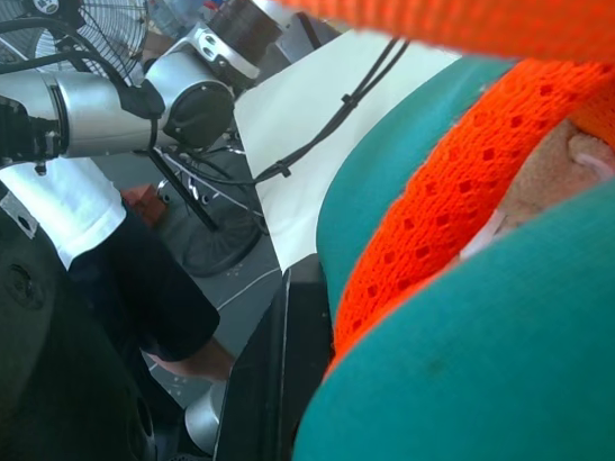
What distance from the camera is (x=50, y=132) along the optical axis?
0.308 metres

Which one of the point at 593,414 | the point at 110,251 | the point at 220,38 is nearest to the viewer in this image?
the point at 593,414

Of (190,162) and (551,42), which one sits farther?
(190,162)

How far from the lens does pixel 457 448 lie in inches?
1.92

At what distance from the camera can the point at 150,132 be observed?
0.354 meters

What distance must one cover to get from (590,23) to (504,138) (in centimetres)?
1.7

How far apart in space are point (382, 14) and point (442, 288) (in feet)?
0.110

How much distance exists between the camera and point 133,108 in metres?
0.341

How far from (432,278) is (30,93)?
0.328 meters

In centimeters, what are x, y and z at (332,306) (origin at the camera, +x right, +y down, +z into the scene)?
(0.4, 1.2, 7.1)

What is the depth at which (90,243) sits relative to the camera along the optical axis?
627 millimetres

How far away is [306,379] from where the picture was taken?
0.212 ft

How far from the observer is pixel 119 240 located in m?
0.683

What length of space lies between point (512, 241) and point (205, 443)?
477 millimetres

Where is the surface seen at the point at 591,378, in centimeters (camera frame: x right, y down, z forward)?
(3.0, 1.6, 4.7)

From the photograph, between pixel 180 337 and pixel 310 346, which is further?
pixel 180 337

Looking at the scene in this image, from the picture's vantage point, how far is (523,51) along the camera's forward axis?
54mm

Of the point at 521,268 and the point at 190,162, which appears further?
the point at 190,162

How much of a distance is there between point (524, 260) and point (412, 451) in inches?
1.01

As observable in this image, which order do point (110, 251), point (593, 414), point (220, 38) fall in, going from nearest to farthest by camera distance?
point (593, 414) < point (220, 38) < point (110, 251)

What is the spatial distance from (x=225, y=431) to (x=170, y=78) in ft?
1.111

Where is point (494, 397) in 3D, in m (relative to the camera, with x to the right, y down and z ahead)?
(0.021, 0.019, 0.048)

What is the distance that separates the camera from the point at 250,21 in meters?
0.355
